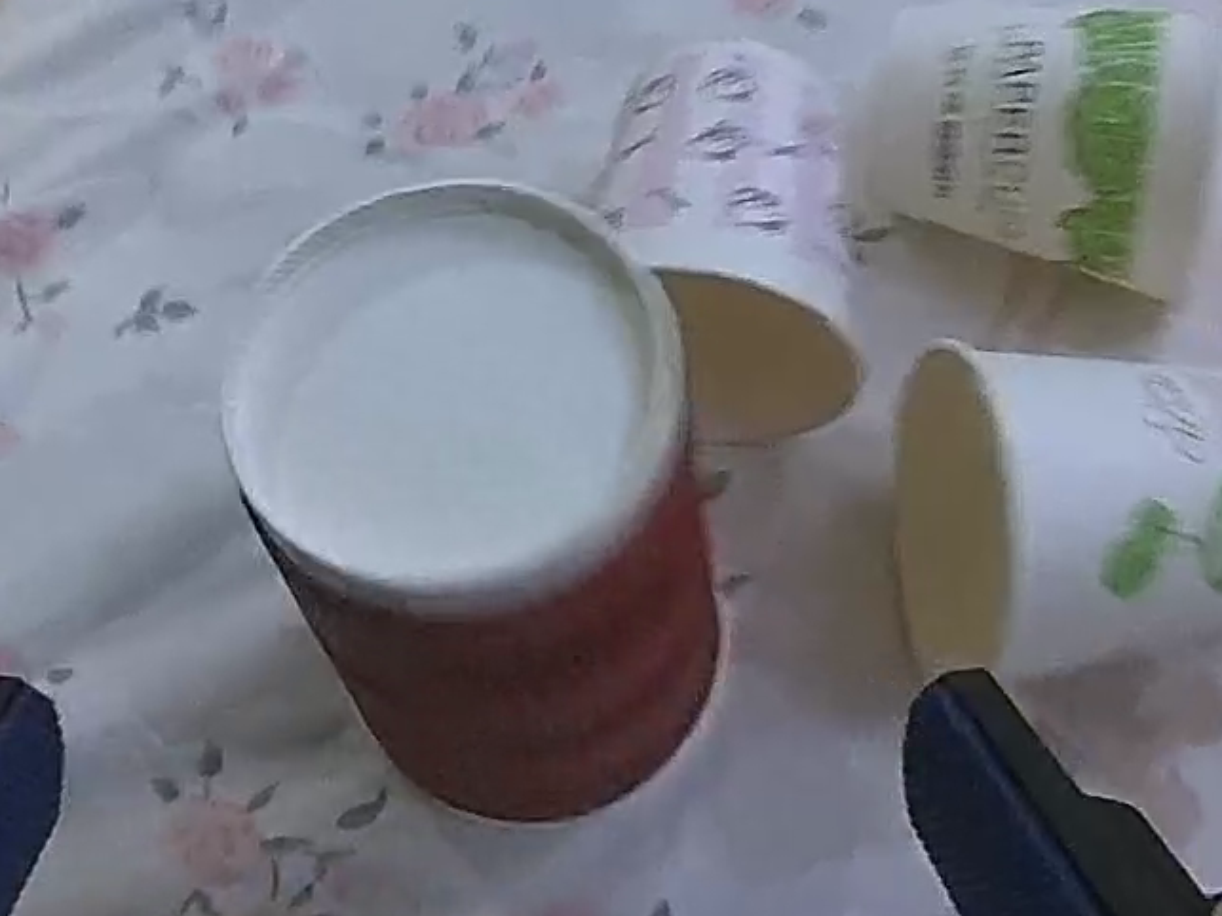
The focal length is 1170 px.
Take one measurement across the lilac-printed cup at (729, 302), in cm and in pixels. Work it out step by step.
True size ≈ 9.0 cm
Endpoints: (704, 45), (744, 442)
Apparent size = √((744 − 704)² + (442 − 45)²) = 399 px
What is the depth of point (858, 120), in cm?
29.6
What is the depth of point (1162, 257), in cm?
22.4
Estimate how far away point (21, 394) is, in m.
0.299
